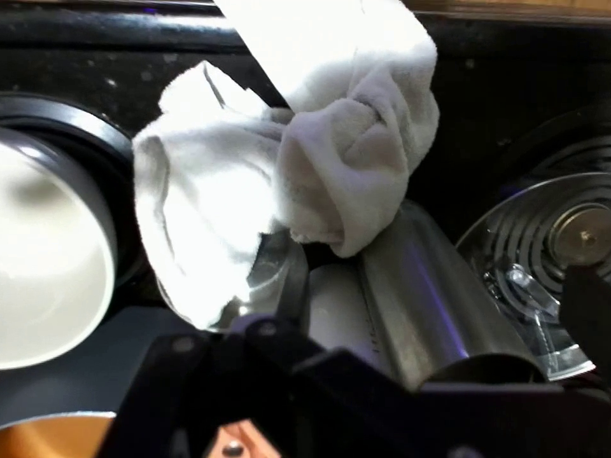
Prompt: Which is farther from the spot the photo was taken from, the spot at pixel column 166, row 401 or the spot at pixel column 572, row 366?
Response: the spot at pixel column 572, row 366

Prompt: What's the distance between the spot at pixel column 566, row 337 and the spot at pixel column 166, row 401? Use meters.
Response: 0.460 m

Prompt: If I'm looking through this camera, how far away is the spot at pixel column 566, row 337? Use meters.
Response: 0.445 m

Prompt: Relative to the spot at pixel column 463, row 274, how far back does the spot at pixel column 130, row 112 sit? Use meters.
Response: 0.058 m

